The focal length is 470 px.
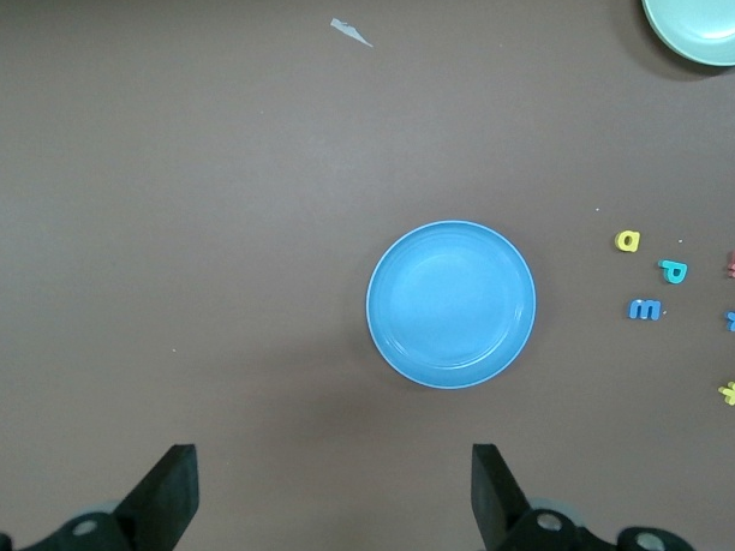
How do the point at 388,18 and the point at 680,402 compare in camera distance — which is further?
the point at 680,402

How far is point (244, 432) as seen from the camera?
57.0 cm

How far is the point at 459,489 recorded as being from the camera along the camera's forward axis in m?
0.58

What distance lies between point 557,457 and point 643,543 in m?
0.55

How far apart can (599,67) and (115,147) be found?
1.872 feet

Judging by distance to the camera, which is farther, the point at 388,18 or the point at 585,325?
the point at 585,325

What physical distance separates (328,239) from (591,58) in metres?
0.37

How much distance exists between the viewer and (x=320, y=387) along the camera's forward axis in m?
0.57

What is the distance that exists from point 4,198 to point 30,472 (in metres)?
0.34

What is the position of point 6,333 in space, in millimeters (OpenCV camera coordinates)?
(-436, 70, 554)

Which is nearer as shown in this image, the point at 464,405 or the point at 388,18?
the point at 388,18

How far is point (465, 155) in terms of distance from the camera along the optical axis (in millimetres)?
547

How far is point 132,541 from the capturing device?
0.11 m

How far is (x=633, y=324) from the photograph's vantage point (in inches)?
22.36

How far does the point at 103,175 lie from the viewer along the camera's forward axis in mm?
539

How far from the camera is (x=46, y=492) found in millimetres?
572

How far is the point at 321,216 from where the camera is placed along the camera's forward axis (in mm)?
549

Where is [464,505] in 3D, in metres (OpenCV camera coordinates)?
(0.122, 0.292, 0.584)

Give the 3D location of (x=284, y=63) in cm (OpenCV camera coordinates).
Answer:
(-9.6, -24.4, 53.2)

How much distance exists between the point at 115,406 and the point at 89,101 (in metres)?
0.36

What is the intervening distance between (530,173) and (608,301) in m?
0.18
